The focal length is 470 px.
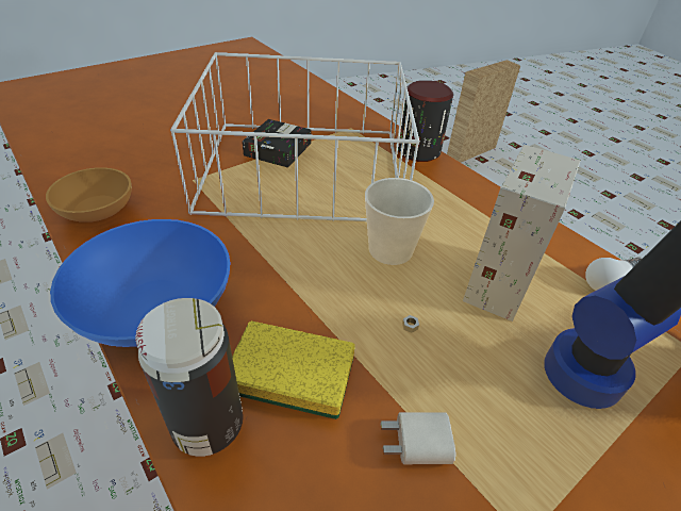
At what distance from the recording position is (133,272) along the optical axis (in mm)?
542

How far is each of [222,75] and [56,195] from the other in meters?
0.50

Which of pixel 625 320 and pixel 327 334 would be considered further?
pixel 327 334

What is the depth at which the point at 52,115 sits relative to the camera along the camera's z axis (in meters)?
0.83

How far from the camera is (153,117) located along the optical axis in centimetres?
84.0

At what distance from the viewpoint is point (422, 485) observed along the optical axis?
389mm

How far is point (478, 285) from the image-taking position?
1.701 feet

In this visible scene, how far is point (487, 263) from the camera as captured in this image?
49.4cm

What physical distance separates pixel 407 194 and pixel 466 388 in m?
0.25

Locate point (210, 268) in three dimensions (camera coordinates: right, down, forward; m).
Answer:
(-0.150, 0.015, 0.536)

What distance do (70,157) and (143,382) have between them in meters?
0.46

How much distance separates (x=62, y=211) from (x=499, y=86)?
2.02m

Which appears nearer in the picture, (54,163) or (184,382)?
(184,382)

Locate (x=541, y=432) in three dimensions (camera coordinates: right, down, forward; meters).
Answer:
(0.185, 0.163, 0.429)

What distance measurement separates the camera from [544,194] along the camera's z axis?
1.413 feet

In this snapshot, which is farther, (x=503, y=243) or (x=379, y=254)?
(x=379, y=254)

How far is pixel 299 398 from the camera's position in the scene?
0.42 metres
